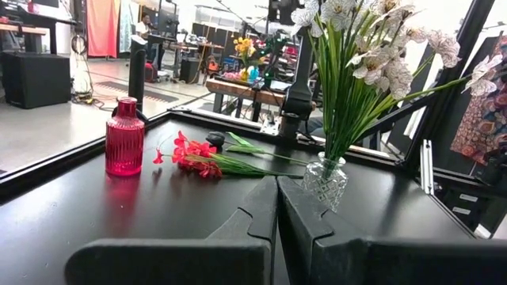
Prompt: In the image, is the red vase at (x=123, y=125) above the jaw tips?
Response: Yes.

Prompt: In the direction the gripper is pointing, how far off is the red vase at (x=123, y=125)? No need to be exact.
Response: 30 centimeters.

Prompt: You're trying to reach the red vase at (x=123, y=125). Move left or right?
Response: Left.

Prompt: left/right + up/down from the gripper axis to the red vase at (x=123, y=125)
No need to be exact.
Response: Left 22 centimeters, down 6 centimeters.

